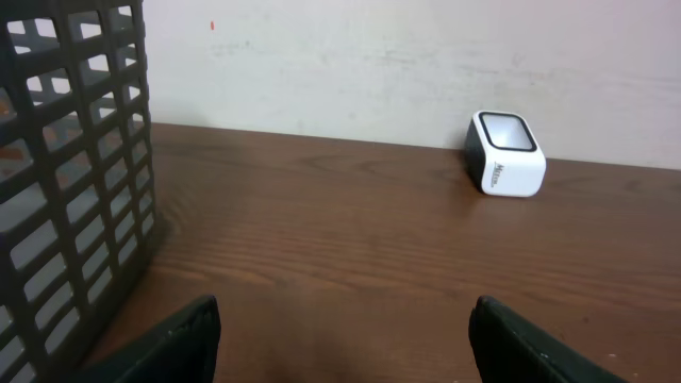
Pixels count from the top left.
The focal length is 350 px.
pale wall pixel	(404, 53)
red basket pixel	not visible
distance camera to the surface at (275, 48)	528mm
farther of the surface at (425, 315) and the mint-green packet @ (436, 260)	mint-green packet not found
